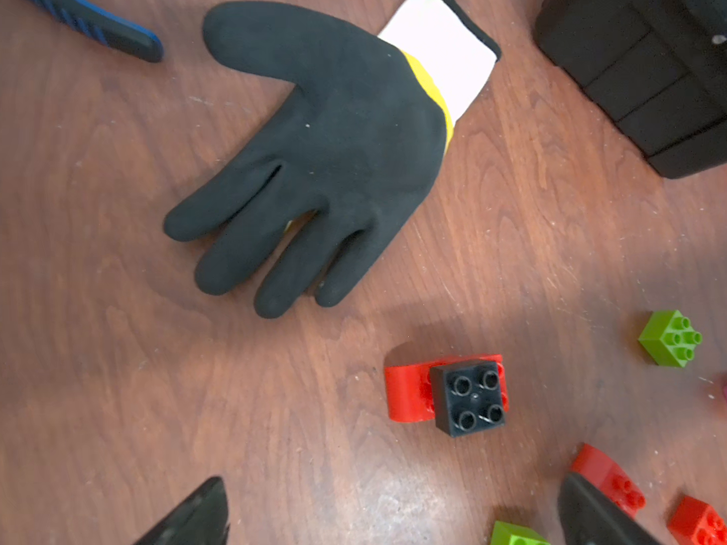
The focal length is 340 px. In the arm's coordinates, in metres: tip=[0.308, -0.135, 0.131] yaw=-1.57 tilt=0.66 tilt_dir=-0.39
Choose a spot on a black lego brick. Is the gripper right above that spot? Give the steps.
Black lego brick: pixel (465, 384)
Going straight down, the gripper lands at: (342, 409)
Offset right in the image ~ 0.055 m
Offset up in the image ~ 0.018 m
Image right, in the arm's axes = (cos(yaw), sin(yaw)) = (cos(-1.57), sin(-1.57)) = (0.001, -1.000)
Image up, in the arm's axes = (-sin(yaw), cos(yaw)) = (1.000, 0.001)
Move = offset right * image right + offset up * image up = 0.055 * (0.001, -1.000) + 0.018 * (1.000, 0.001) = (0.018, -0.055) m
New position = tip + move = (0.308, -0.135) + (0.018, -0.055) = (0.326, -0.190) m
Distance to move = sqrt(0.018**2 + (-0.055)**2) = 0.058 m
Lined up (within 0.02 m)? 0.058 >= 0.02, so no
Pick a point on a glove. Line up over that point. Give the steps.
Glove: pixel (345, 156)
Going straight down, the gripper lands at: (342, 409)
Offset right in the image ~ -0.003 m
Offset up in the image ~ 0.147 m
Image right, in the arm's axes = (cos(yaw), sin(yaw)) = (cos(-1.57), sin(-1.57)) = (0.001, -1.000)
Image up, in the arm's axes = (-sin(yaw), cos(yaw)) = (1.000, 0.001)
Move = offset right * image right + offset up * image up = -0.003 * (0.001, -1.000) + 0.147 * (1.000, 0.001) = (0.147, 0.003) m
New position = tip + move = (0.308, -0.135) + (0.147, 0.003) = (0.455, -0.132) m
Distance to move = sqrt(0.147**2 + 0.003**2) = 0.147 m
Already lined up (within 0.02 m)? 0.147 >= 0.02, so no
